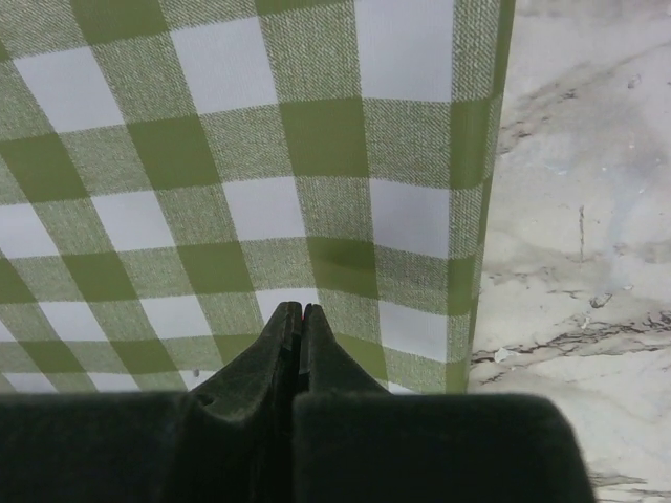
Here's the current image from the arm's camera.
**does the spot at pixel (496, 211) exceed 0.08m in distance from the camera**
yes

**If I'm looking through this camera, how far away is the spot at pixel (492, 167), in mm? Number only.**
137

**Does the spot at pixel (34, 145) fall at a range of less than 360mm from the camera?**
yes

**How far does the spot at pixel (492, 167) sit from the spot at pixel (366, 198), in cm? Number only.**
3.9

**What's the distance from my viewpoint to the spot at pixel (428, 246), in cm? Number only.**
15.0

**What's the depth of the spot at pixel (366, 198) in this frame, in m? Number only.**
0.146

